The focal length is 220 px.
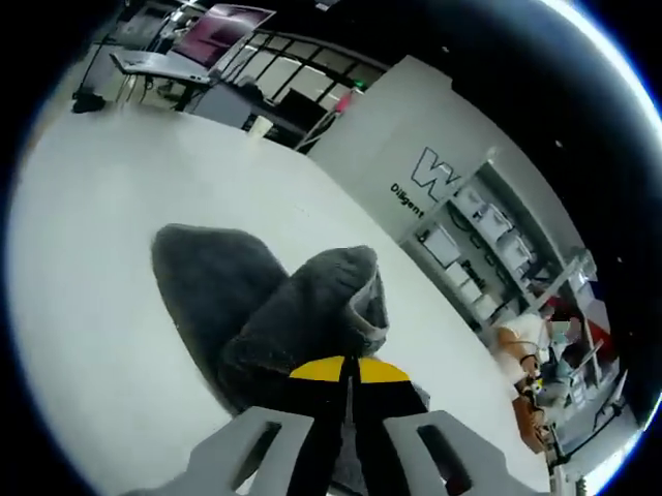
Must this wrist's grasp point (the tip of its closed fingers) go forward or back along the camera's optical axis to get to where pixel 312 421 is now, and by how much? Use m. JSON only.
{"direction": "back", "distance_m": 0.073}

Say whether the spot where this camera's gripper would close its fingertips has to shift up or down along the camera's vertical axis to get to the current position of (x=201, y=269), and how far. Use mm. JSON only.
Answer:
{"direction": "up", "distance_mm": 43}

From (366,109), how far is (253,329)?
2.91m

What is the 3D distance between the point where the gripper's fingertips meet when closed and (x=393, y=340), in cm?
27.2

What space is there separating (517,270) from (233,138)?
3.08 meters

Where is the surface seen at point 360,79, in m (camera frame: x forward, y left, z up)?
(2.813, -0.291, 3.038)

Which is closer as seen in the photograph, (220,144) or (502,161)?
(220,144)

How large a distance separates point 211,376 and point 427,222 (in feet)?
8.40

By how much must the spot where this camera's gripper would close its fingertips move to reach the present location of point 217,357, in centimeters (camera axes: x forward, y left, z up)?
(2.0, 11.6, -2.8)

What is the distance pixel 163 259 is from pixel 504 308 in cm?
300.7

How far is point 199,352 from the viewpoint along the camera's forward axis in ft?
0.46

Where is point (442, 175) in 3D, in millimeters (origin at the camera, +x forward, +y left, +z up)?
(2317, -1188, 986)

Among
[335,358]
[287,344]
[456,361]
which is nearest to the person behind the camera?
[335,358]

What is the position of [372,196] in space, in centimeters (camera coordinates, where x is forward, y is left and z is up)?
(265.3, -36.9, 75.3)

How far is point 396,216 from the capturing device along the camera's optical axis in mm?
2612

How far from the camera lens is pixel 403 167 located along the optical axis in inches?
96.48

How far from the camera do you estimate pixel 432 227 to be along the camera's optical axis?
7.245 ft

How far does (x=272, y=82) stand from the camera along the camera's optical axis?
3.35m

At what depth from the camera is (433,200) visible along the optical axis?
241.3 centimetres

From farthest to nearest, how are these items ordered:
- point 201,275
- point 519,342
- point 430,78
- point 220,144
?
point 430,78 → point 519,342 → point 220,144 → point 201,275

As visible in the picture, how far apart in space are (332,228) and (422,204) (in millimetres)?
2224

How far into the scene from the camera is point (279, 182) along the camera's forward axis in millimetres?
540

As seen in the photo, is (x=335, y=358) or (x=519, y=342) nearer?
(x=335, y=358)

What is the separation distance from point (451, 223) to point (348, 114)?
1884 mm

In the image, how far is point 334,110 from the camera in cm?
225.8

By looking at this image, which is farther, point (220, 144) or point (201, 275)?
point (220, 144)

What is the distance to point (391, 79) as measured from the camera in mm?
2079
